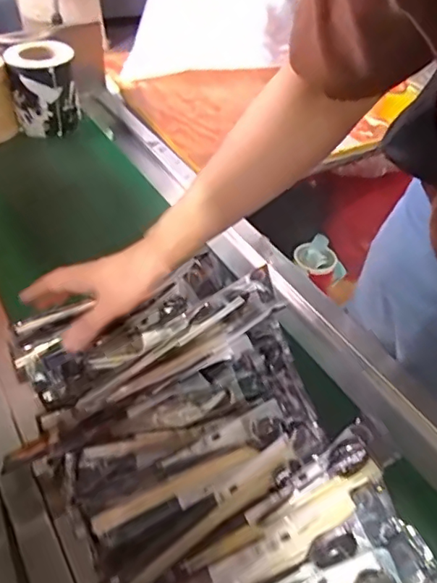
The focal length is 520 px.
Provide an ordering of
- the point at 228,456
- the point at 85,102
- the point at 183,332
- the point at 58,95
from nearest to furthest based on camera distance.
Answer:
the point at 228,456, the point at 183,332, the point at 58,95, the point at 85,102

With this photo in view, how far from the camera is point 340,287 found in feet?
4.527

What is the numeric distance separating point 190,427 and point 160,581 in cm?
13.2

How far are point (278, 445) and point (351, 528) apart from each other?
3.51 inches

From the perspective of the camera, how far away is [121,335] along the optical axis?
57.0 centimetres

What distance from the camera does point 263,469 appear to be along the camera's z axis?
50.1cm

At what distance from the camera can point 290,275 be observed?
4.495ft

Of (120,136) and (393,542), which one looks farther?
(120,136)

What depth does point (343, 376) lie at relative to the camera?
743mm

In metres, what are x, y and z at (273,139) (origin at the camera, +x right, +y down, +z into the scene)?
(0.047, -0.132, 0.443)

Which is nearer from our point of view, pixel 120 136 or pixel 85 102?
pixel 120 136

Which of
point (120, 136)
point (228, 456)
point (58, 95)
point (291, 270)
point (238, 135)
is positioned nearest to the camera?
point (238, 135)

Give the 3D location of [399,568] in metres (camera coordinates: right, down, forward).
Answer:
(0.151, 0.230, 0.472)

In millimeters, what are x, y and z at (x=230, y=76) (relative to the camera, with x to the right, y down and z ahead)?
(27, -483, 1135)

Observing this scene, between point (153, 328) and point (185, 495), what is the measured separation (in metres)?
0.173

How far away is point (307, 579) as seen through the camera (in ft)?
1.510

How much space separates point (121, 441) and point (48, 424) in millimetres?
77

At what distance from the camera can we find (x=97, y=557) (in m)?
0.463

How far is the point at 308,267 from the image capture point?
53.21 inches

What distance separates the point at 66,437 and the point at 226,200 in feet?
0.851

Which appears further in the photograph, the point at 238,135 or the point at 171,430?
the point at 171,430

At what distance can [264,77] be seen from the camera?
118.1cm

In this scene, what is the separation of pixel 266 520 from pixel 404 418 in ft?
0.949
